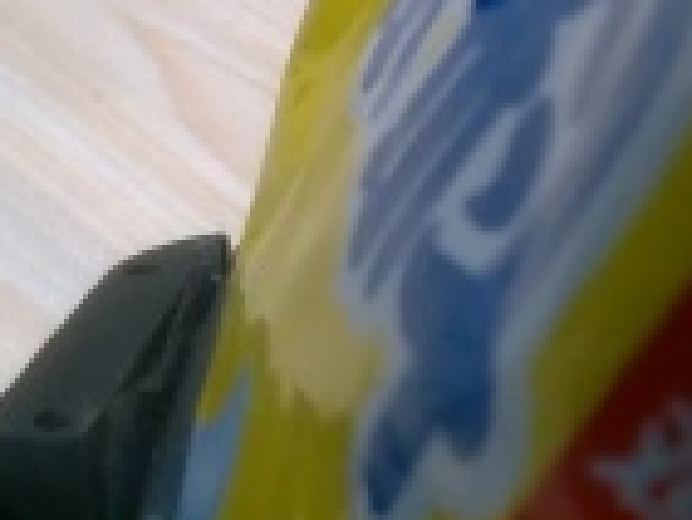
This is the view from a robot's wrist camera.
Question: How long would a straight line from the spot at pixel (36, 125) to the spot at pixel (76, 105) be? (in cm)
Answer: ~1.0 cm

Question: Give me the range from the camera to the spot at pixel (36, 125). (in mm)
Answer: Somewhere near 215 mm.

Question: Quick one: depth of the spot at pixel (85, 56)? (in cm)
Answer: I'd estimate 23.2 cm.

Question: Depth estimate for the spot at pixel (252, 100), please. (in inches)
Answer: It's about 9.1 in away.

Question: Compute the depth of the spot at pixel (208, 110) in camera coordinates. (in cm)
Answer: The depth is 22.6 cm.

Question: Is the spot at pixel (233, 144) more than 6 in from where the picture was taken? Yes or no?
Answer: Yes.

